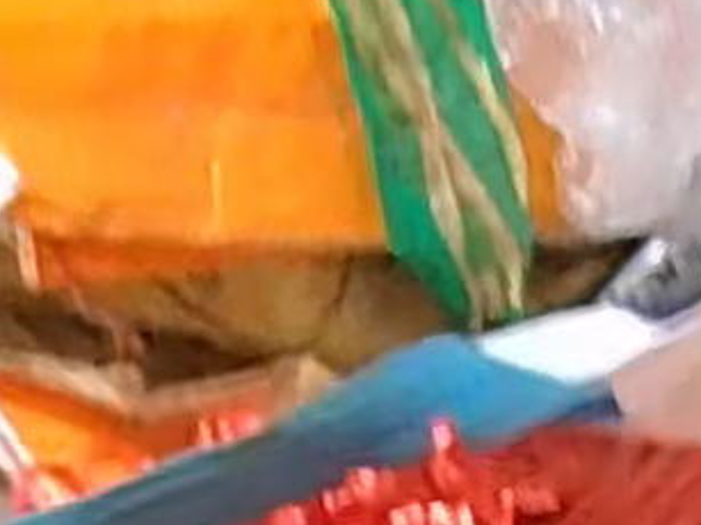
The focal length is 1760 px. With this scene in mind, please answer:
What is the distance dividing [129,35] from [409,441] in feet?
0.443

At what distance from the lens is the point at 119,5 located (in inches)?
17.47

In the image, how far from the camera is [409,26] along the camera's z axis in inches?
18.10

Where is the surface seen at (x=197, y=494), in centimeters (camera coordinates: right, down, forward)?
(-3.2, 4.8, 37.0)

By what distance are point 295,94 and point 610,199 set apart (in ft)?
0.286

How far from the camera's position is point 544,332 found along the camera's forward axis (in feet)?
1.549

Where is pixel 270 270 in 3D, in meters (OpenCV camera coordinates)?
(-0.021, 0.002, 0.467)

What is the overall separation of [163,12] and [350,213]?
7.0 cm

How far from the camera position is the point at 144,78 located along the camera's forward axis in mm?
439

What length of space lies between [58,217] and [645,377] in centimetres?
14.4

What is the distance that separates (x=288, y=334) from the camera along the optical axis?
0.473 m

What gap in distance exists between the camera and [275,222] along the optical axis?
0.448 metres

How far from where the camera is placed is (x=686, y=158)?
1.457 feet

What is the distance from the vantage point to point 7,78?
1.379ft

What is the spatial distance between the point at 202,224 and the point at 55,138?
0.042 meters

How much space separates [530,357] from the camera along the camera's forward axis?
18.42 inches

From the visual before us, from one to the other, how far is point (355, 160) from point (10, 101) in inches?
3.58

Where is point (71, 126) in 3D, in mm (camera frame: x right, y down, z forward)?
(-67, -33, 425)
